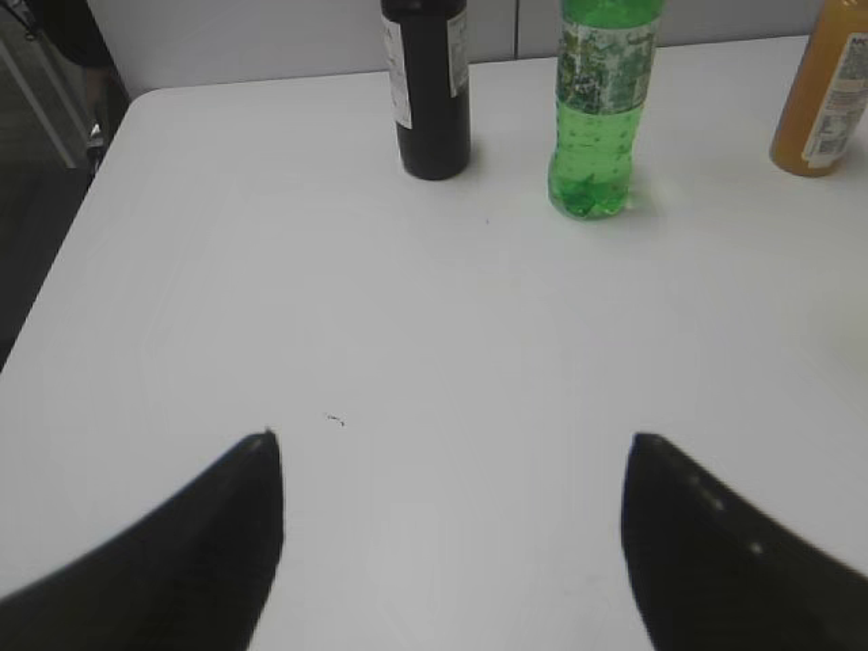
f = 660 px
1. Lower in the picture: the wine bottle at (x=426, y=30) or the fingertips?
the fingertips
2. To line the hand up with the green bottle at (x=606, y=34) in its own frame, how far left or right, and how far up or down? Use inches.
3.6 inches right, 3.3 inches up
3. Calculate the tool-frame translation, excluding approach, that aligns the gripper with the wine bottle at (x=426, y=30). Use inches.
0.5 inches left, 3.5 inches up
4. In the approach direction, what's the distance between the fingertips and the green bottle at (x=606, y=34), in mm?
around 308 millimeters
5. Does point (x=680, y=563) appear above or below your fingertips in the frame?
below
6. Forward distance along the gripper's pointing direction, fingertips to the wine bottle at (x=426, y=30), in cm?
around 36.9 centimeters
